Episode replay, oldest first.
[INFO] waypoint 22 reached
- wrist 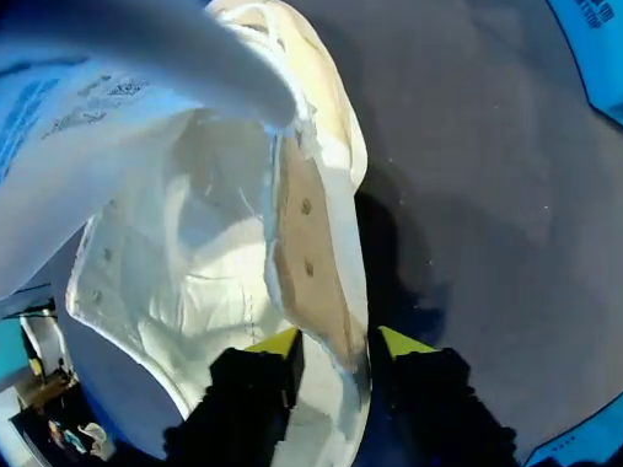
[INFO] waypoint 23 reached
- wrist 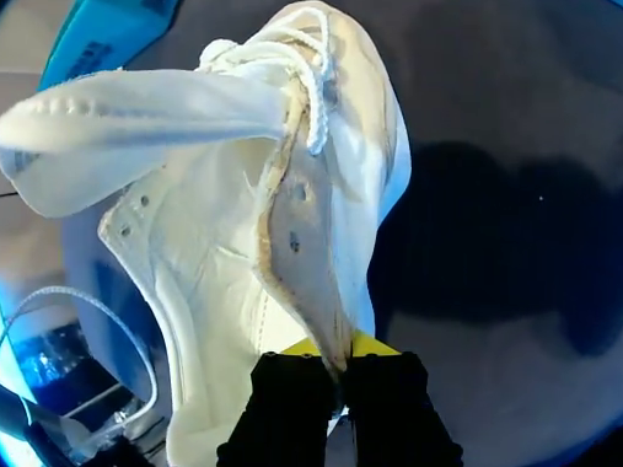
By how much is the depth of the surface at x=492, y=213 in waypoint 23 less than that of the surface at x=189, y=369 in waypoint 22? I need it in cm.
2.7
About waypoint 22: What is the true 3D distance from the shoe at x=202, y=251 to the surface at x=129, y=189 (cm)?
8.6
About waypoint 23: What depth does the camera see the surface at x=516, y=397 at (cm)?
13.9
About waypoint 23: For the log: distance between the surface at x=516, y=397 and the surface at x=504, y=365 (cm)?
4.9
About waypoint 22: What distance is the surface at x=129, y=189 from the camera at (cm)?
16.8
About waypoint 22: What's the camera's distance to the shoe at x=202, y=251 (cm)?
16.2
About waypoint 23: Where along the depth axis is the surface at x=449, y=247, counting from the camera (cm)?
15.2
